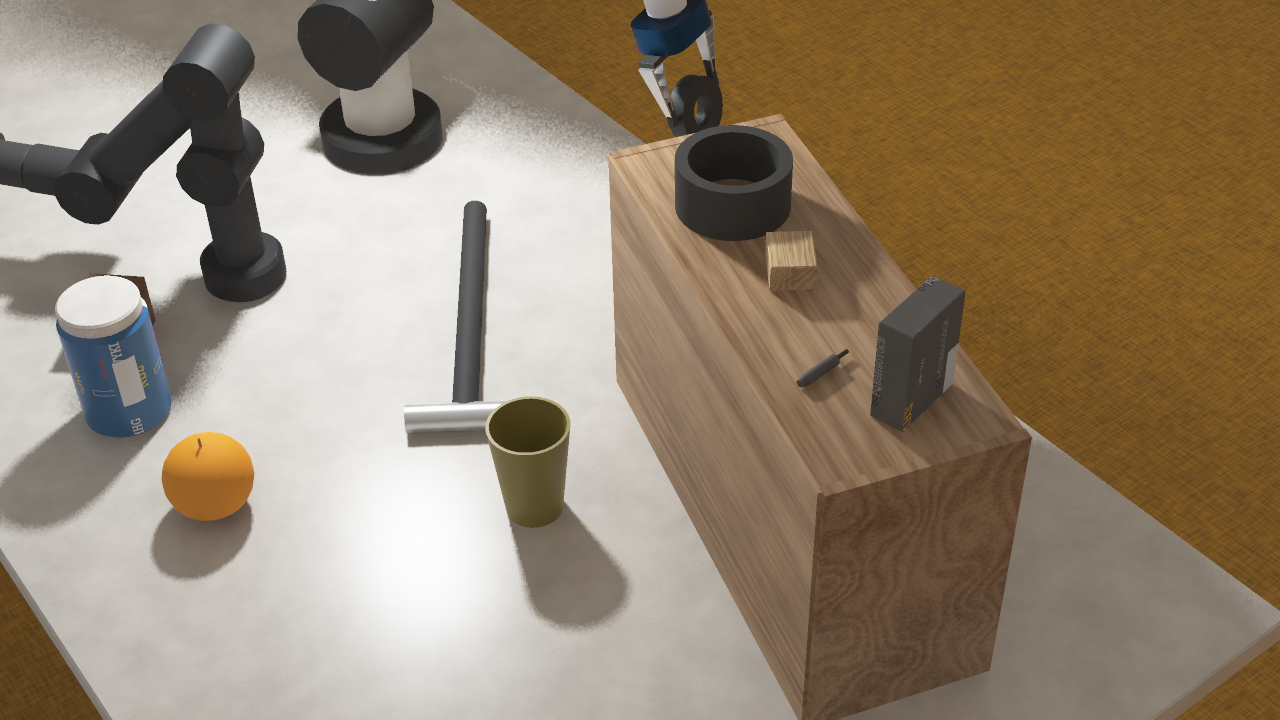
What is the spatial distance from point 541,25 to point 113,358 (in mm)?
2056

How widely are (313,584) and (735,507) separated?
37.9 centimetres

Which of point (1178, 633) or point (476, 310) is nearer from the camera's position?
point (1178, 633)

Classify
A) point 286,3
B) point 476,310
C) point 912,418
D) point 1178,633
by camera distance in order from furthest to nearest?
point 286,3 > point 476,310 > point 1178,633 > point 912,418

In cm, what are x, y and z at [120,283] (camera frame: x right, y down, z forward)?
(-47.6, -7.0, 160.6)

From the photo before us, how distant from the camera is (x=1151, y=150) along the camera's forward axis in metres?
3.147

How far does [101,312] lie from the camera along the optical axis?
1.575 metres

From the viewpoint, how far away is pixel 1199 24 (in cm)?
346.6

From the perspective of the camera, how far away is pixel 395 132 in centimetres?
196.6

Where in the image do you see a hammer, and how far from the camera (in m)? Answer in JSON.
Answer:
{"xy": [466, 342], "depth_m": 1.709}

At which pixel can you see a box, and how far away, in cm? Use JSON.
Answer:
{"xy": [916, 352], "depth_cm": 121.7}

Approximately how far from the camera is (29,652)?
91.79 inches

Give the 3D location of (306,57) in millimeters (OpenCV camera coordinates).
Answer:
(-361, -328, 1901)

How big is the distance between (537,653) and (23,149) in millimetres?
773

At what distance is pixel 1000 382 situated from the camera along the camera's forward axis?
269.4 cm

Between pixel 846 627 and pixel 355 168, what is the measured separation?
2.945 feet

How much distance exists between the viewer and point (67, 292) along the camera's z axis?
62.90 inches

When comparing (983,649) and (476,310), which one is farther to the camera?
(476,310)

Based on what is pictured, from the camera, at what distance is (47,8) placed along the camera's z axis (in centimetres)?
225.4
